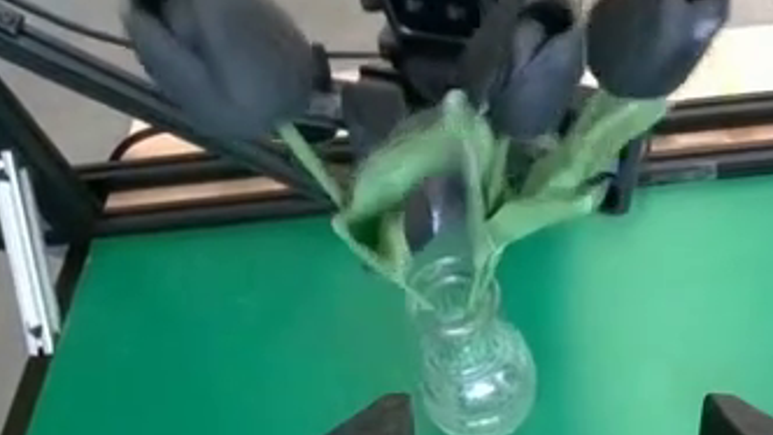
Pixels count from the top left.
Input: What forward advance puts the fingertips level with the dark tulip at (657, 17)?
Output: Around 0.15 meters.
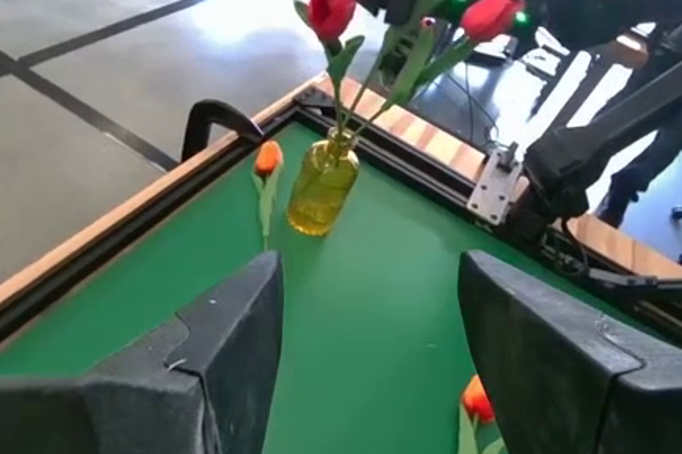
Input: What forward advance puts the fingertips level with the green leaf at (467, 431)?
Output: Around 0.26 meters.
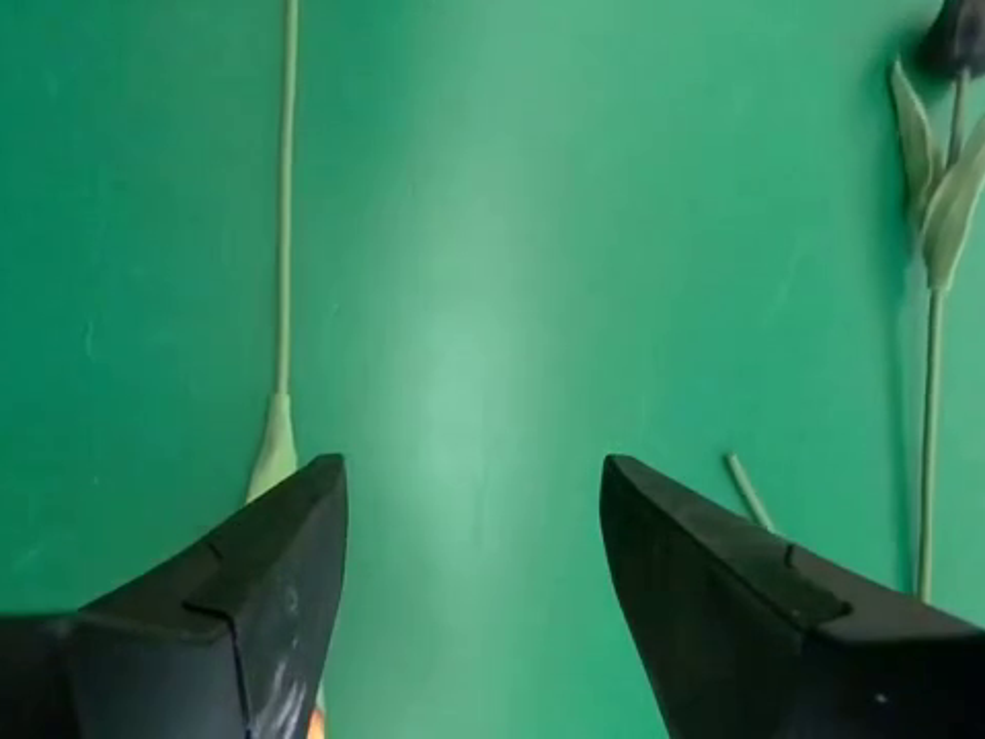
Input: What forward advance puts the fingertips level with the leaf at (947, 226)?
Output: Around 0.20 meters.
